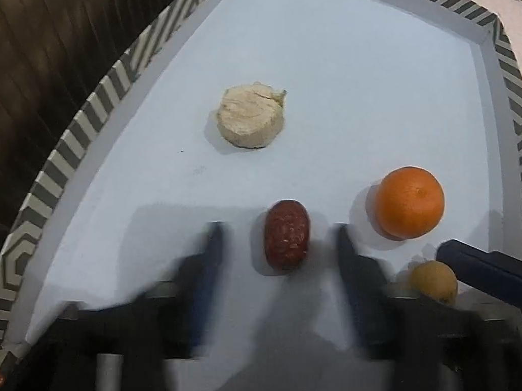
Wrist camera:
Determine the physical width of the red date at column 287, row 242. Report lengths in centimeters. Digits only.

1.9

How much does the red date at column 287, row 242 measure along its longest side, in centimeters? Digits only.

3.0

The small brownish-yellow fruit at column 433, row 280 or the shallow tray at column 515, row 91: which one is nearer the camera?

small brownish-yellow fruit

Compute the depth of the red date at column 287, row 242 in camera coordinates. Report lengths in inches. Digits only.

4.6

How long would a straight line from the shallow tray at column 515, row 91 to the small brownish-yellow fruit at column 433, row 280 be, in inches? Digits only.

6.0

